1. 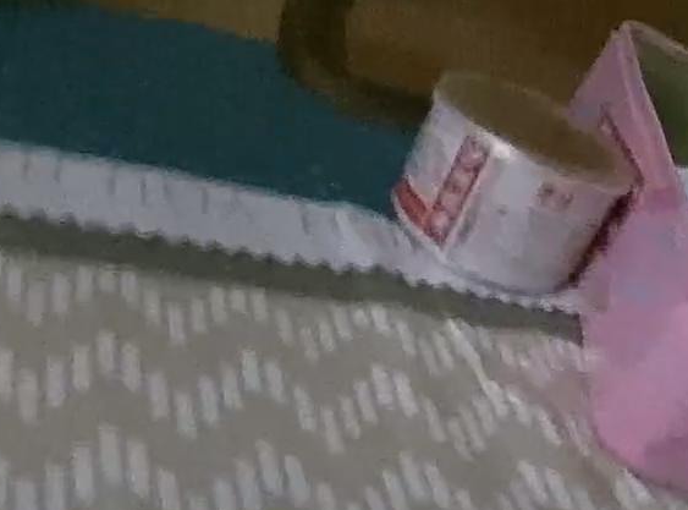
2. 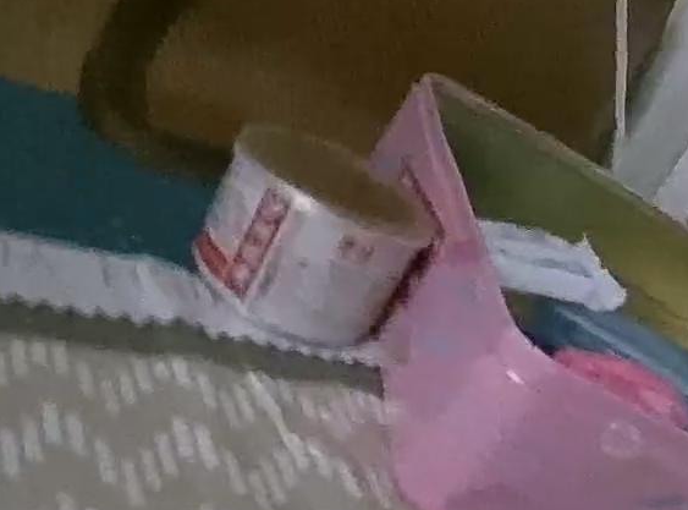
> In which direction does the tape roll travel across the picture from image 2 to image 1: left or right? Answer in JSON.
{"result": "right"}
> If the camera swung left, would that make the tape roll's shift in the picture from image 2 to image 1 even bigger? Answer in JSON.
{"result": "yes"}
